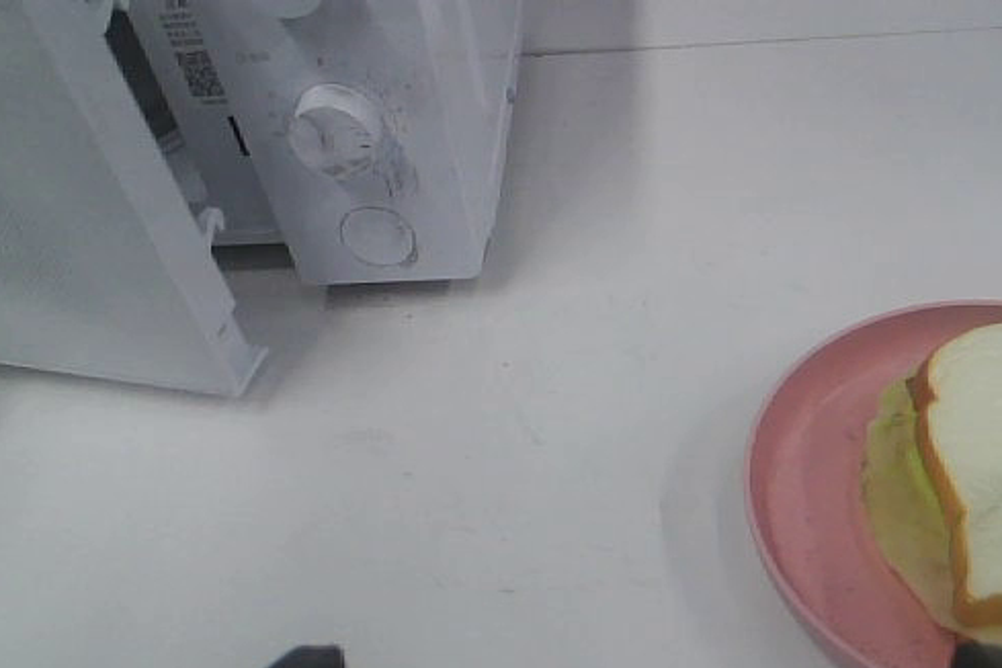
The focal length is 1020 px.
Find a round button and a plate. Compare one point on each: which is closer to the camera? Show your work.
Round button: at (380, 236), depth ≈ 49.9 cm
Plate: at (830, 572), depth ≈ 40.9 cm
Depths: 40.9 < 49.9
Answer: plate
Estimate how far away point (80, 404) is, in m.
0.502
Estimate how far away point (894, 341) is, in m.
0.468
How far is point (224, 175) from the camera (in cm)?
47.3
